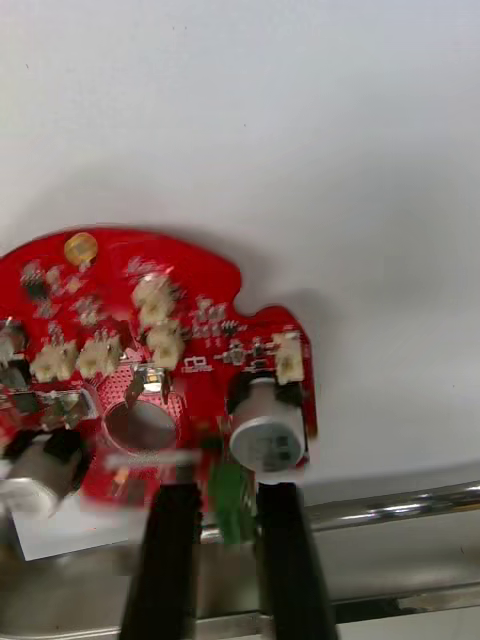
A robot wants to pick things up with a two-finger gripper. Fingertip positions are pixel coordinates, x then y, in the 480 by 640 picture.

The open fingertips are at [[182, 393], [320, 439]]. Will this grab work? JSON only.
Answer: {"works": true}

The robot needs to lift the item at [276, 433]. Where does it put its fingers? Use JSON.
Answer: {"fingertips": [[183, 405], [340, 390]]}

